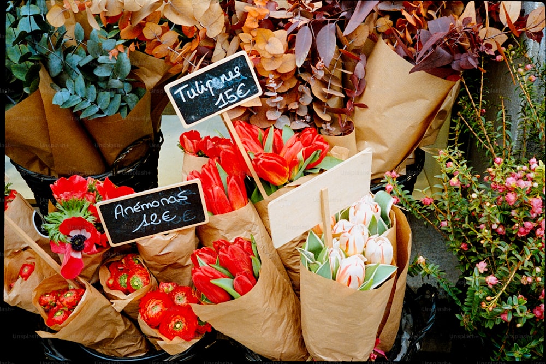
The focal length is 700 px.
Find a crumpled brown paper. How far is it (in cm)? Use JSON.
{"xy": [397, 108], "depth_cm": 107.7}
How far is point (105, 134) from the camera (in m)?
1.18
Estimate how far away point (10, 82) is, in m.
1.16
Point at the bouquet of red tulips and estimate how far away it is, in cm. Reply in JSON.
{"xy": [249, 298], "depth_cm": 82.3}
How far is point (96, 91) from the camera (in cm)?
113.0
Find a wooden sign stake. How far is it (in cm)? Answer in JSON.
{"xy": [244, 154], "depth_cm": 93.4}
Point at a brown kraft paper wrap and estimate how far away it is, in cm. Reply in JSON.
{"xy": [398, 283], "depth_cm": 89.3}
